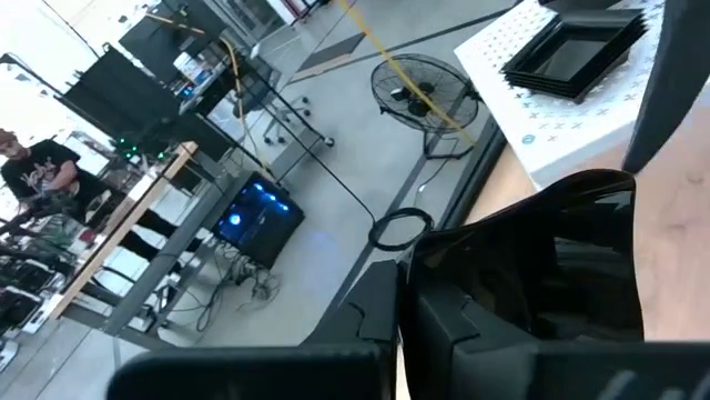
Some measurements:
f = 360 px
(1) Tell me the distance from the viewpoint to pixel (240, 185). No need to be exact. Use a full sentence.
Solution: Measured from the camera, pixel (240, 185) is 234 centimetres away.
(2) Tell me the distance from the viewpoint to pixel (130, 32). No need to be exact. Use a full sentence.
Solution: Measured from the camera, pixel (130, 32) is 221 centimetres away.
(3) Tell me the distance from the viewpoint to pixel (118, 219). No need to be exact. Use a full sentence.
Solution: Measured from the camera, pixel (118, 219) is 233 centimetres away.
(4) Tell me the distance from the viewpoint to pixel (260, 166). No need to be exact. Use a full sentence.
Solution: Measured from the camera, pixel (260, 166) is 294 centimetres away.
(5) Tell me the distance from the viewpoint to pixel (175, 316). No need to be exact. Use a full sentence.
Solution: Measured from the camera, pixel (175, 316) is 280 centimetres away.
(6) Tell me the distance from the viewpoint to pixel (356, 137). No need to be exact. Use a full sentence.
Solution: Measured from the camera, pixel (356, 137) is 278 centimetres away.
